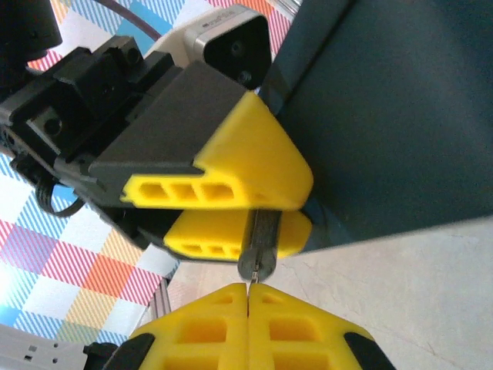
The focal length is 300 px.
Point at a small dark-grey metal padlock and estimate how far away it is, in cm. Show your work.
Location: (259, 240)
Edges: (244, 244), (276, 248)
Size in the image = sqrt((276 - 244)^2 + (248 - 244)^2) = 32 px
True size: about 1.1 cm
Depth = focal length * true size / size in the image = 300 * 1.1 / 32 = 10.3 cm
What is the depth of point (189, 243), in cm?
13.2
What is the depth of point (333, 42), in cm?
7.6
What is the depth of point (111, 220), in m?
0.132
